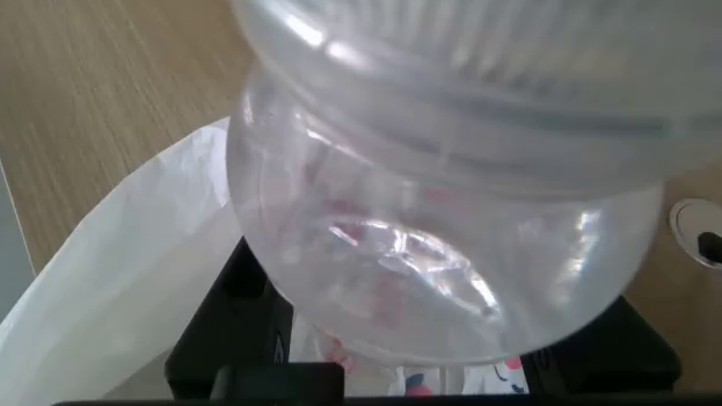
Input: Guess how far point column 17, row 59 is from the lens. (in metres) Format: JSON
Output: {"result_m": 0.32}
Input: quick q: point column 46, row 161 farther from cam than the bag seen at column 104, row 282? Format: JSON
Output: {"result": true}
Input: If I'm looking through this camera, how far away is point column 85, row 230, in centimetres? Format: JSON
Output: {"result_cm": 19}
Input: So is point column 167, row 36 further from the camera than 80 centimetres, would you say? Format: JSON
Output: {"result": false}
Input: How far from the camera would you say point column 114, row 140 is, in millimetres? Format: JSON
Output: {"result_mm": 287}
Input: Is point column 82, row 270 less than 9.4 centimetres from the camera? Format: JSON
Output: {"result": false}
